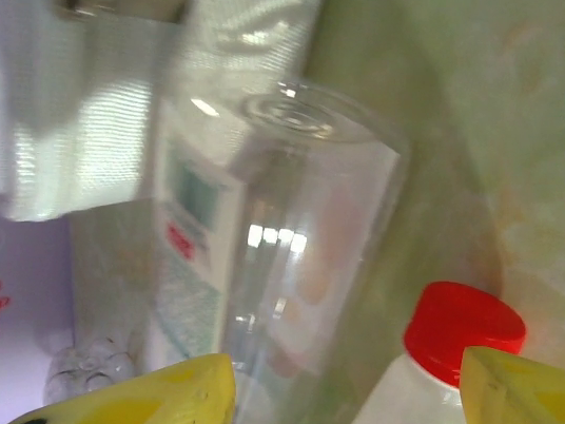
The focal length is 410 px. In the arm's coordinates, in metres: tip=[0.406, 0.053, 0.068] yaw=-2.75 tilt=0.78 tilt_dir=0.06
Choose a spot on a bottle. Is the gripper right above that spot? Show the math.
Bottle: at (410, 421)
Going straight down, the gripper lands at: (410, 329)
Gap right in the image ≈ 0.003 m
Gap up in the image ≈ -0.025 m
Image right, in the arm's axes = (cos(yaw), sin(yaw)) = (cos(-2.75), sin(-2.75)) = (-0.924, -0.382)
Image up, in the arm's axes = (-sin(yaw), cos(yaw)) = (0.382, -0.924)
Move = gap right * image right + gap up * image up = 0.003 * (-0.924, -0.382) + (-0.025) * (0.382, -0.924) = (-0.012, 0.022) m
Target = tip + move = (0.406, 0.053) + (-0.012, 0.022) = (0.394, 0.075) m
Distance to move = sqrt((-0.012)^2 + 0.022^2) = 0.025 m
Lined up (within 0.02 m)? 0.025 >= 0.02, so no
